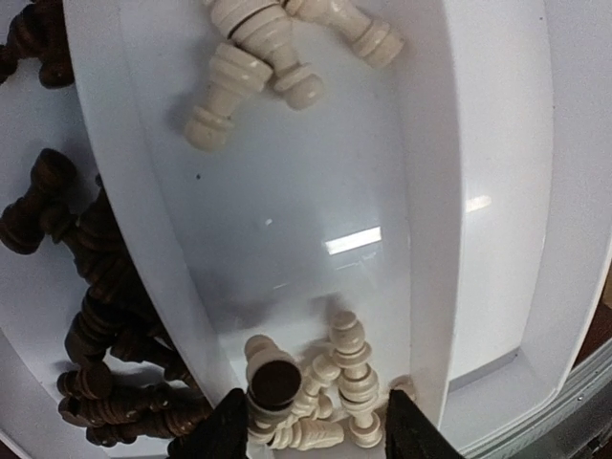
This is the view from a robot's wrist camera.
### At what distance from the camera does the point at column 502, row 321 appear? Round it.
15 cm

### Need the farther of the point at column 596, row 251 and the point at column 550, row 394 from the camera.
the point at column 550, row 394

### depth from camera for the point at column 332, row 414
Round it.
14 cm

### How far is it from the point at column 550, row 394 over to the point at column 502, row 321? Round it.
6 cm

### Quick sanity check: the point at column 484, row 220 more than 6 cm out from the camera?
yes

